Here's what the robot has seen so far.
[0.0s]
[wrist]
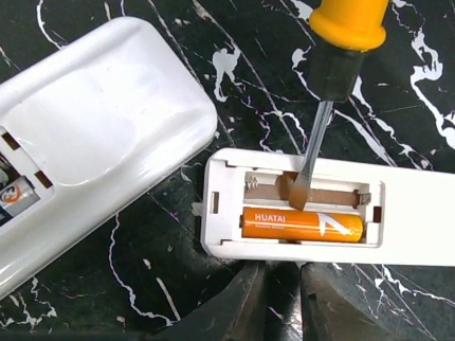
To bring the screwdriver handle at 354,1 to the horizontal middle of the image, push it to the left.
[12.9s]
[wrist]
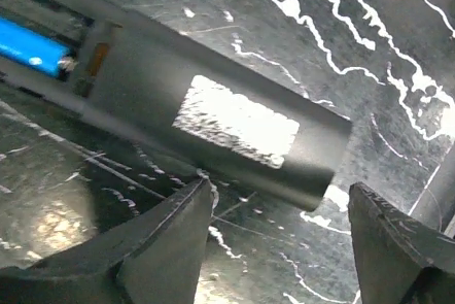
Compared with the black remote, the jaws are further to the right in the image.
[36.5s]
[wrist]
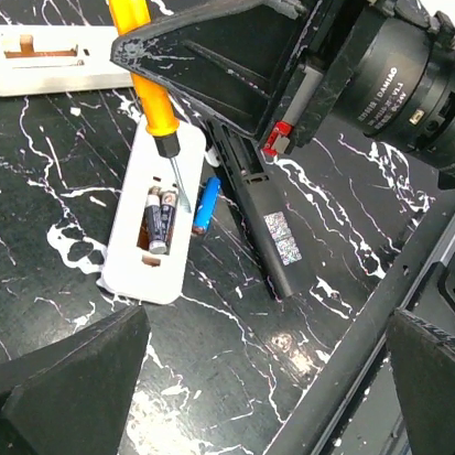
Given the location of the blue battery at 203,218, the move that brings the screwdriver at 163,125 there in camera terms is 0.4 inches right, 1.8 inches down and 2.8 inches forward.
